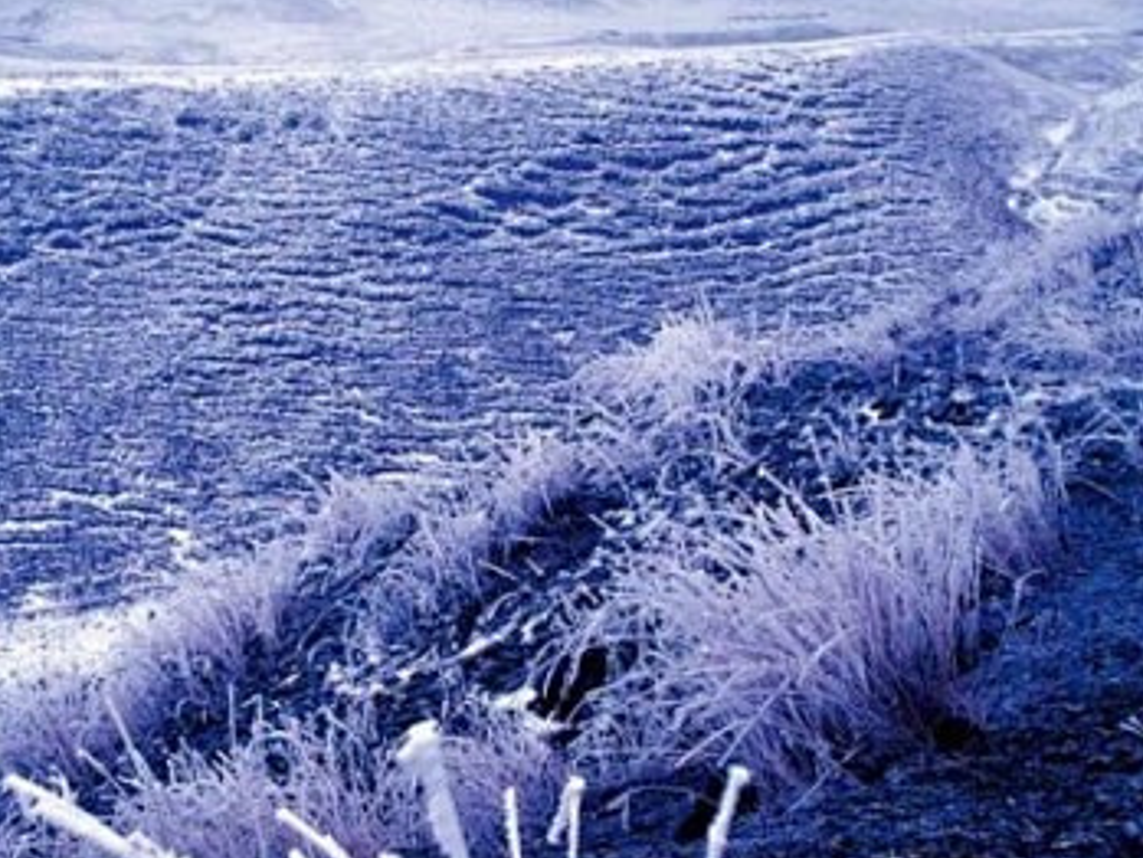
the depth at the frost-covered grass clump near (817,614)?
228cm
What's the distance to pixel (856,610) from the camera position?
225cm
Where along the depth axis is pixel (781,731), counting from the camera?
221cm
what depth is pixel (243,810) at
217cm
Determine the distance from pixel (856,610) to the frost-covered grass clump near (817,614).
5cm
